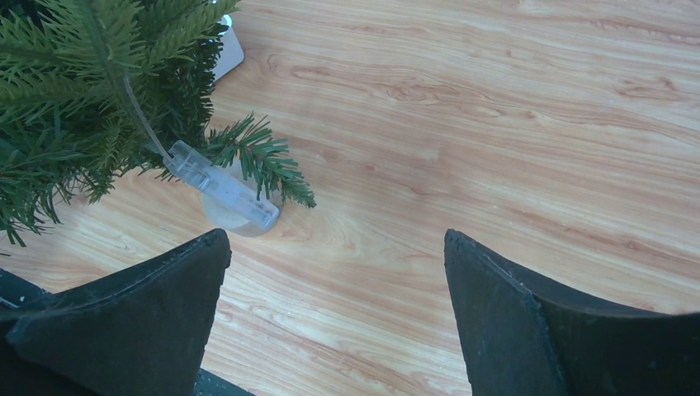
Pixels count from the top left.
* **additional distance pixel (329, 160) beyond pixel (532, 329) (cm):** 33.5
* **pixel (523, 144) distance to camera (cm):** 37.7
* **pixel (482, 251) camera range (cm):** 11.3
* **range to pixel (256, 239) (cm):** 39.6
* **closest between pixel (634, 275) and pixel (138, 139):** pixel (138, 139)
